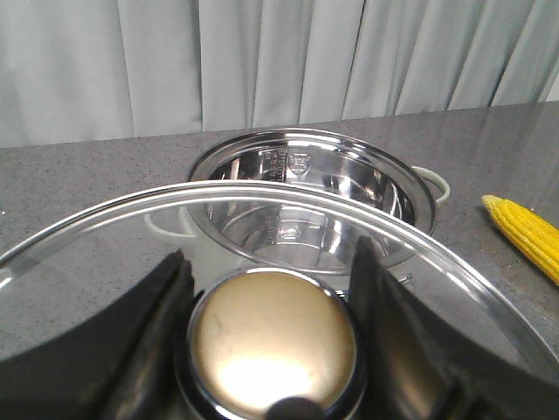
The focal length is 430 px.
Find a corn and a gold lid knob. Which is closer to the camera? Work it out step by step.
Corn: pixel (534, 236), depth ≈ 53.3 cm
Gold lid knob: pixel (272, 339), depth ≈ 9.4 cm
Compare the depths: 9.4 < 53.3
Closer to the camera: gold lid knob
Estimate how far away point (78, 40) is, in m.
0.624
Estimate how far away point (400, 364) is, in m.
0.085
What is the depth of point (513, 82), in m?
0.976
